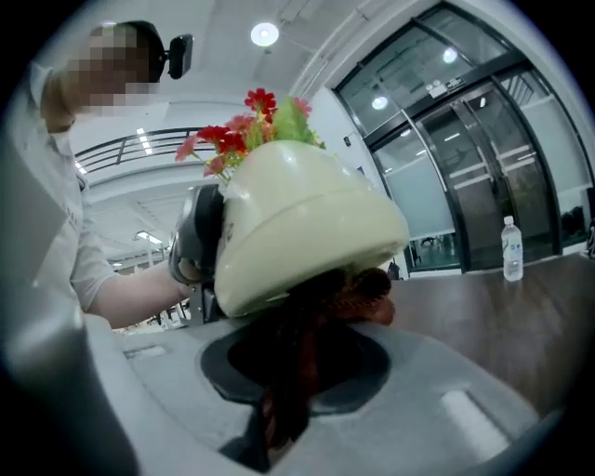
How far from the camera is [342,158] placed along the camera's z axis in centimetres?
239.2

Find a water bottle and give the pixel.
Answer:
(510, 246)

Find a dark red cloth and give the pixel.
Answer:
(311, 363)

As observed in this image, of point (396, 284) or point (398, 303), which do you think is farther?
point (396, 284)

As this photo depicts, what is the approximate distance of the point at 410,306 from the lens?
368 mm

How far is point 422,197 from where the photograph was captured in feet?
5.560

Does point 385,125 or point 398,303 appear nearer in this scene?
point 398,303

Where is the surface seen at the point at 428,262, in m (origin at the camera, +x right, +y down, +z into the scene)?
(2.120, 0.388, 1.830)

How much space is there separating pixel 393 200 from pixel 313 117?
2.556 metres

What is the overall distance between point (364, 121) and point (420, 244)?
2.494 m

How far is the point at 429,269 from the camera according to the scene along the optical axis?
1819 mm

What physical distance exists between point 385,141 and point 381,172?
55.5 centimetres

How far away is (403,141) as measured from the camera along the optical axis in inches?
66.63

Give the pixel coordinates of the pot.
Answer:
(297, 222)

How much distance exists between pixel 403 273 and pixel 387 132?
238.2 cm

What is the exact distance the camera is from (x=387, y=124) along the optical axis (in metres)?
1.715

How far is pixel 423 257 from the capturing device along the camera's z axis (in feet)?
6.204

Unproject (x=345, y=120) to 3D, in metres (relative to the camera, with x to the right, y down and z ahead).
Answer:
(0.852, -2.215, 2.094)

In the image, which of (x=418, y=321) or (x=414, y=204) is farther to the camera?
(x=414, y=204)

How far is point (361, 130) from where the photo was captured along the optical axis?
7.198 ft
